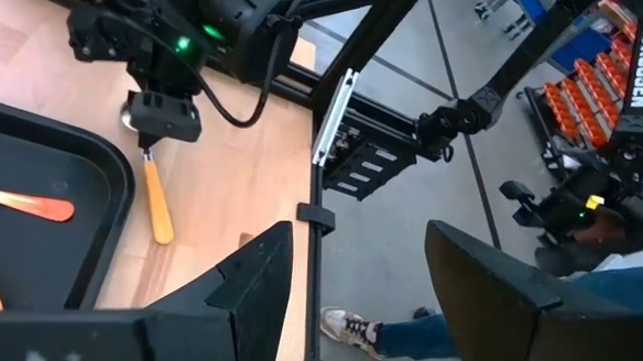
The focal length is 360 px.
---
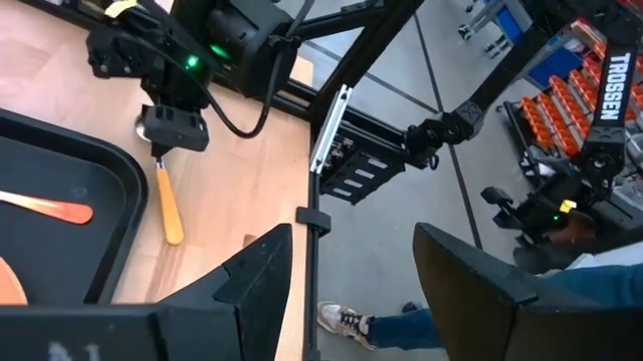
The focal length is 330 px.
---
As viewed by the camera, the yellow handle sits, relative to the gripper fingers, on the left.
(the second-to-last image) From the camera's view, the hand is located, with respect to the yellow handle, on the right.
